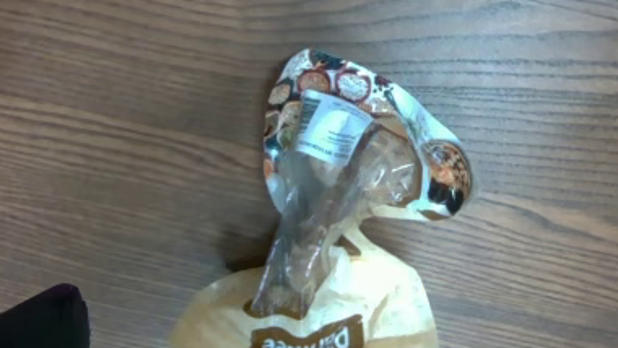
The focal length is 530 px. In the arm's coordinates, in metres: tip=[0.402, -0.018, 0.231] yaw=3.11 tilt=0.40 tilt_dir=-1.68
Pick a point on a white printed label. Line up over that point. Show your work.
White printed label: at (332, 126)
Where the gripper would land: (345, 172)
Offset right in the image: about -0.008 m
Offset up in the image: about 0.025 m
Image right, in the arm's axes = (cos(yaw), sin(yaw)) = (cos(3.11), sin(3.11)) = (-1.000, 0.032)
Image up, in the arm's axes = (-sin(yaw), cos(yaw)) = (-0.032, -1.000)
Move = offset right * image right + offset up * image up = -0.008 * (-1.000, 0.032) + 0.025 * (-0.032, -1.000) = (0.007, -0.025) m
Target = tip + move = (0.402, -0.018) + (0.007, -0.025) = (0.409, -0.043) m
Distance to move = sqrt(0.007^2 + (-0.025)^2) = 0.026 m
Lined up to begin with (within 0.02 m)? 0.026 >= 0.02, so no
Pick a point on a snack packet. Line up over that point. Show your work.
Snack packet: at (303, 334)
Where the gripper would land: (345, 172)
Offset right in the image: about -0.023 m
Offset up in the image: about -0.089 m
Image right, in the arm's axes = (cos(yaw), sin(yaw)) = (cos(3.11), sin(3.11)) = (-1.000, 0.032)
Image up, in the arm's axes = (-sin(yaw), cos(yaw)) = (-0.032, -1.000)
Move = offset right * image right + offset up * image up = -0.023 * (-1.000, 0.032) + (-0.089) * (-0.032, -1.000) = (0.026, 0.088) m
Target = tip + move = (0.402, -0.018) + (0.026, 0.088) = (0.428, 0.070) m
Distance to move = sqrt(0.026^2 + 0.088^2) = 0.092 m
Lined up to begin with (within 0.02 m)? 0.092 >= 0.02, so no
